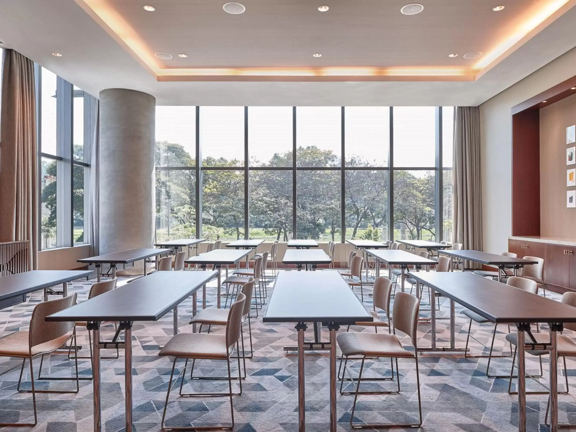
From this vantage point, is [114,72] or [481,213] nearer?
[114,72]

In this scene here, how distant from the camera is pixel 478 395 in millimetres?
2862

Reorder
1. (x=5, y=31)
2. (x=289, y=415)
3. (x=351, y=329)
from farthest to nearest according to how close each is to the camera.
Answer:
(x=5, y=31), (x=351, y=329), (x=289, y=415)

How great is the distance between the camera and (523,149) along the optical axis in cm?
777

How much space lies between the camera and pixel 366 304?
5.83 m

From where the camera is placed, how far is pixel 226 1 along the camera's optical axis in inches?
201

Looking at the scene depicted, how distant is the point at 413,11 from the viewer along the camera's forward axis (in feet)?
17.4

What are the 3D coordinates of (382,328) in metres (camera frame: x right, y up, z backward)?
(1.17, -1.40, -4.67)

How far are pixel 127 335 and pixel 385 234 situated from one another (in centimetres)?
873

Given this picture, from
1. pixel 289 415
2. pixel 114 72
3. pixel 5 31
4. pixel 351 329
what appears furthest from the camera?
pixel 114 72

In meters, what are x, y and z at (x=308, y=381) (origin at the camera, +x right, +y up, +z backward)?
(0.17, -1.39, -3.16)

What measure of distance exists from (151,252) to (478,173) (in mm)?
7952

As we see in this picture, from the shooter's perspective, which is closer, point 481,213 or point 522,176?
point 522,176

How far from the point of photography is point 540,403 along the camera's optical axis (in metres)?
2.76

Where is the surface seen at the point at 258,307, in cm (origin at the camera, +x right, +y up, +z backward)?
(-45, -140, -576)

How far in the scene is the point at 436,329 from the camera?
4674 mm

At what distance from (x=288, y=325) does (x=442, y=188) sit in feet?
23.0

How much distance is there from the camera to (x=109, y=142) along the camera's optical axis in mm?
8154

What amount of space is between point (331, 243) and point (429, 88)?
386 centimetres

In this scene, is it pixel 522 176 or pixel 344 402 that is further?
pixel 522 176

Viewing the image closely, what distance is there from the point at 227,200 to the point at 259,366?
7.23 meters

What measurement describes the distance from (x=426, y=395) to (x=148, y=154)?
756 cm

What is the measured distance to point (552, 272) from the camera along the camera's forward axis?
6.47 m
